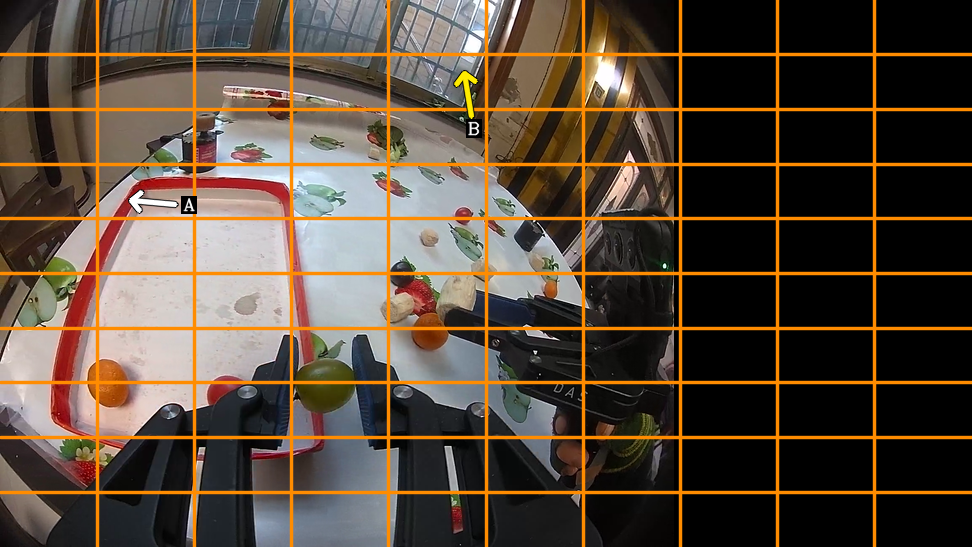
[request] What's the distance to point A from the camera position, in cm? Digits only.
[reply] 24.5
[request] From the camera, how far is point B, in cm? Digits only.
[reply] 107.1
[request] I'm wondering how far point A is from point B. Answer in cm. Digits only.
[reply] 182.7
